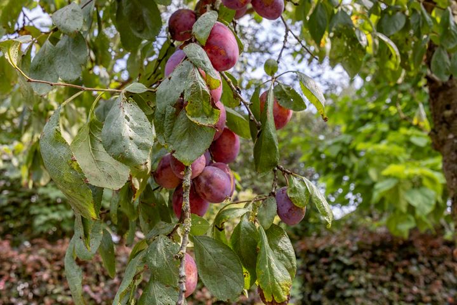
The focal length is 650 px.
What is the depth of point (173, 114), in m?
0.541
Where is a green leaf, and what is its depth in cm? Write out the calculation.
Position in the image: (65, 168)
Edges: (46, 124), (87, 216)
Apparent size = √((87 − 46)² + (216 − 124)²) = 101 px
Real size ≈ 8.1 cm
Depth = focal length × real size / apparent size = 650 × 8.1 / 101 = 52.1 cm
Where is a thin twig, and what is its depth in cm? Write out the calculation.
Position in the image: (241, 99)
Edges: (222, 72), (259, 128)
Apparent size = √((259 − 222)² + (128 − 72)²) = 67 px
Real size ≈ 6.6 cm
Depth = focal length × real size / apparent size = 650 × 6.6 / 67 = 64.0 cm
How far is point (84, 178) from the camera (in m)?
0.521
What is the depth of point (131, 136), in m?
0.519
